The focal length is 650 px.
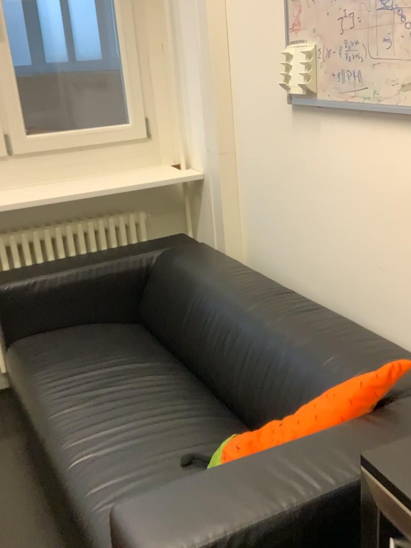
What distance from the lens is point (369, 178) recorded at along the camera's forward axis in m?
1.68

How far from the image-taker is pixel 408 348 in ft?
5.43

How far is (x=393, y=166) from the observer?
5.16 ft

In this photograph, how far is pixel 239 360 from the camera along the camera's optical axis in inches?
74.3

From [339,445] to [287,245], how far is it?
3.20 ft

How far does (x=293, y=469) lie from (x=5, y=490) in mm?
1402

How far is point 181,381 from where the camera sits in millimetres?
2097

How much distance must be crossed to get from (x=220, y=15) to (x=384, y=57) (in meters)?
0.94

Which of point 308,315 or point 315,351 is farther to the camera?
point 308,315

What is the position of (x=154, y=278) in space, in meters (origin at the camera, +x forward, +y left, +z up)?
(2.56, 0.20, -0.02)

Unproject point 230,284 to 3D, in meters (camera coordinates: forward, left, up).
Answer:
(2.19, -0.08, -0.04)

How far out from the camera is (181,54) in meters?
2.71

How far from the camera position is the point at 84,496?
1556 millimetres

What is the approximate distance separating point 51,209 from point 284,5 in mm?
1312

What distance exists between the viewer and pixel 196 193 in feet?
10.0

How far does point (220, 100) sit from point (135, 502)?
1589 millimetres

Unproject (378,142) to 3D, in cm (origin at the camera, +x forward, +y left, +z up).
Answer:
(161, -43, 33)

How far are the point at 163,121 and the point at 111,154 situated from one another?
28 cm

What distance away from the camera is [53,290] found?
246 cm
